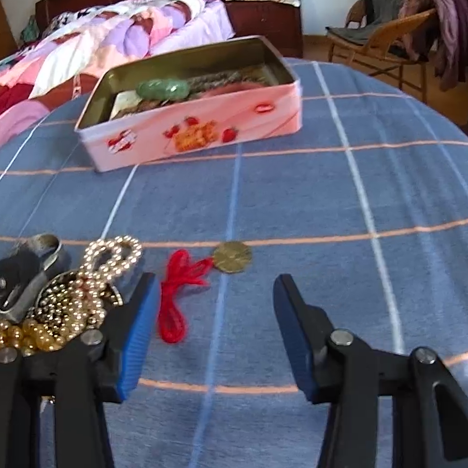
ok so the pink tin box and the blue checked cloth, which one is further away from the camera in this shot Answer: The pink tin box.
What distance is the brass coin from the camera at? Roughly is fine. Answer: Around 18 centimetres.
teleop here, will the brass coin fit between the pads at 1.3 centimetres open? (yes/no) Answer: No.
